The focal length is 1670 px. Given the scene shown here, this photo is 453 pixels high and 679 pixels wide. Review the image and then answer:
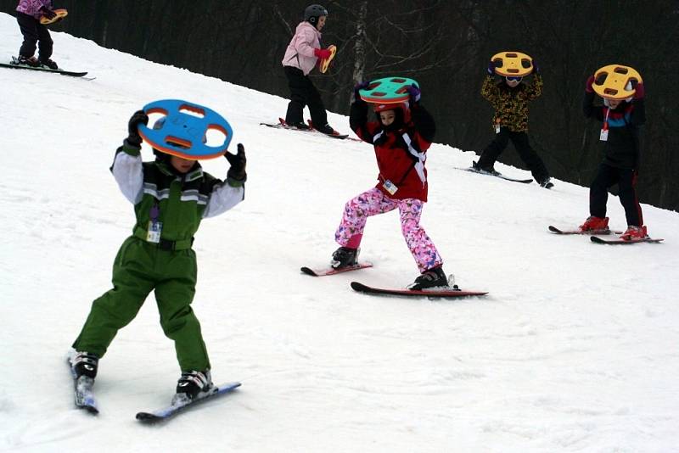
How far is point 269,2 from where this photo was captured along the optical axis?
203ft

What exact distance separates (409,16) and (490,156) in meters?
33.7

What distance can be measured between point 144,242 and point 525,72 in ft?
55.5

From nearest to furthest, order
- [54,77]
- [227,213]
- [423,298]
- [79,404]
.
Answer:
[79,404]
[423,298]
[227,213]
[54,77]

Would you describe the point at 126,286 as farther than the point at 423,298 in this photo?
No

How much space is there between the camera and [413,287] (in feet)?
42.4

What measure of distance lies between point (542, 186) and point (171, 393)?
19.1m

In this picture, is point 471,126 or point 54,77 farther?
point 471,126

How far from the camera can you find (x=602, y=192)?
1983 cm

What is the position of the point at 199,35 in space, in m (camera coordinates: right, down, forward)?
(-5.86, -8.03, 70.19)

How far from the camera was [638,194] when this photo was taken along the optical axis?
55.9m

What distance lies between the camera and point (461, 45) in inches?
2374

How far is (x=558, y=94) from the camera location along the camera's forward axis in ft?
176

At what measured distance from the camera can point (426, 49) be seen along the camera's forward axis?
57.9 meters

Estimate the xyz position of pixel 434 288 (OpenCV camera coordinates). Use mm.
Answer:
(738, 486, 13043)

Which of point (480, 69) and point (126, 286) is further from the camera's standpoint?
point (480, 69)

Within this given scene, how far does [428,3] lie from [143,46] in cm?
1339

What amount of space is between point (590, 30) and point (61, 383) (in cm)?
4624

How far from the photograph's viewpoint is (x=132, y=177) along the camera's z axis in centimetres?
759

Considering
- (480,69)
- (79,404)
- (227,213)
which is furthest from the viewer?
(480,69)

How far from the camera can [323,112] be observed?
1103 inches

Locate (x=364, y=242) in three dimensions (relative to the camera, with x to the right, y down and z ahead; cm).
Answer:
(24, 15, 1599)

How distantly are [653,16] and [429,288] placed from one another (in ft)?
132
